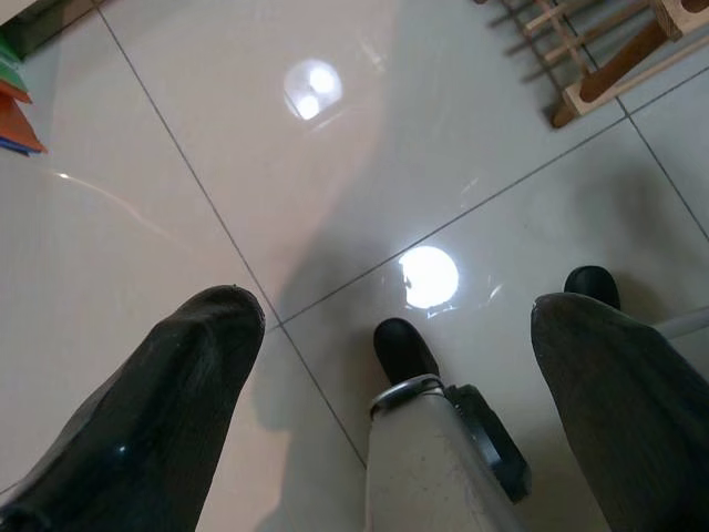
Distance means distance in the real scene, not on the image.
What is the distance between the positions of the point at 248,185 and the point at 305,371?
300mm

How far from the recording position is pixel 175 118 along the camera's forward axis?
689 millimetres

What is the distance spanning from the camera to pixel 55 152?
70.6cm

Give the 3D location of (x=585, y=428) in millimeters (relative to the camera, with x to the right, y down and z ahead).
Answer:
(40, 29, 80)

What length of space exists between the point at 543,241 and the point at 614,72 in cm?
23.8

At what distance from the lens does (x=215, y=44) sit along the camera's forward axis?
0.678 meters

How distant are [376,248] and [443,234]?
0.335 ft

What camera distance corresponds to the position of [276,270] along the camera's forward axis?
0.683 m

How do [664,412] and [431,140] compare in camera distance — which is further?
[431,140]

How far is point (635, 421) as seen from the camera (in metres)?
0.067

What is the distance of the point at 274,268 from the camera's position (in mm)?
684

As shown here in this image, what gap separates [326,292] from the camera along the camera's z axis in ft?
2.217

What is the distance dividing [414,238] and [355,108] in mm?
215

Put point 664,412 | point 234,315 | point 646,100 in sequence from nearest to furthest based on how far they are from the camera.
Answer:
point 664,412 < point 234,315 < point 646,100

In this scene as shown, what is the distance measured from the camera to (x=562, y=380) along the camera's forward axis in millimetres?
89

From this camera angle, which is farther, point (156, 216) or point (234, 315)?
point (156, 216)

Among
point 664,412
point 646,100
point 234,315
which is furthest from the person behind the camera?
point 646,100

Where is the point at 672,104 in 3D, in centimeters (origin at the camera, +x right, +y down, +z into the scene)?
(43.6, -23.0, 62.5)

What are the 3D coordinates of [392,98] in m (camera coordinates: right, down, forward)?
(0.043, -0.252, 0.658)

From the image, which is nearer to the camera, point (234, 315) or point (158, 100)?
point (234, 315)

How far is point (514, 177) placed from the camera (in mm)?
646

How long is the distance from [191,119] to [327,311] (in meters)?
0.368
